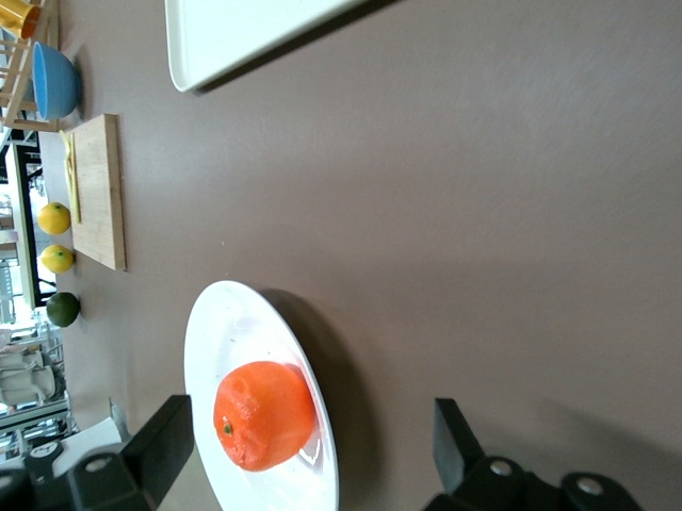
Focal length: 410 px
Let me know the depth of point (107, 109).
About 64.8cm
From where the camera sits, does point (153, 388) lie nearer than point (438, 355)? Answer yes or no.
No
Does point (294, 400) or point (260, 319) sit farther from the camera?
Point (260, 319)
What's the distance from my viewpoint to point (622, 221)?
About 15.6cm
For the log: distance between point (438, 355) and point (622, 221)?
About 11.1cm
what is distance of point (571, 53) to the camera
About 16.2cm
